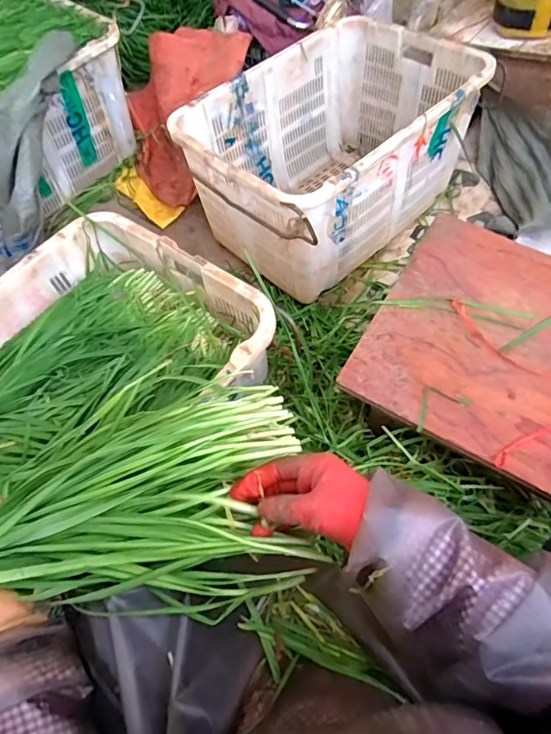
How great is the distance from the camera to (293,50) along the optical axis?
122.4 cm

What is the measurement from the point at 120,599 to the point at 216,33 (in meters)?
1.669

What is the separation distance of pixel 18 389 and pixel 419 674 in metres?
0.684

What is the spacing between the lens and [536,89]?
131.6 cm

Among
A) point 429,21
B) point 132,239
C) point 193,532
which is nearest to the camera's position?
point 193,532

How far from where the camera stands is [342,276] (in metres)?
1.168

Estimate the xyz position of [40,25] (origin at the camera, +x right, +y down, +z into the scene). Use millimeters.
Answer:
(-596, -866, 1155)

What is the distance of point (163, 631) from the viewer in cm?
39.9

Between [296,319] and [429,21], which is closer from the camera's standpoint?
[296,319]

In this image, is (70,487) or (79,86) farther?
(79,86)

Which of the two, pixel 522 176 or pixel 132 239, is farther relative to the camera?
pixel 522 176

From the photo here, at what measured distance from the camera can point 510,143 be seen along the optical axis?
136.1cm

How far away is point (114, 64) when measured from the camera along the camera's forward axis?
1289mm

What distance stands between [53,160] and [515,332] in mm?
1275

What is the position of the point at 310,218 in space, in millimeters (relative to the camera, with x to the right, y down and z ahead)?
(70, -294, 898)

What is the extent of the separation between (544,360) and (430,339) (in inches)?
6.47

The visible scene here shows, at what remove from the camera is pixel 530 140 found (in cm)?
134.5

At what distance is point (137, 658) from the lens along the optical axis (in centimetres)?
38.0

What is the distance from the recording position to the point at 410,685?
1.302ft

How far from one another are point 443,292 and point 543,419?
0.229 metres

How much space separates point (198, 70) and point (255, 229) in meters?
0.756

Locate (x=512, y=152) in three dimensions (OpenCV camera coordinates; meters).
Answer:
(0.694, -0.630, 1.336)

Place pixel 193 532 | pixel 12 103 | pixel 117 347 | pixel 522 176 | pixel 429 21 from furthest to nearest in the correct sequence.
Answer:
pixel 429 21
pixel 522 176
pixel 12 103
pixel 117 347
pixel 193 532
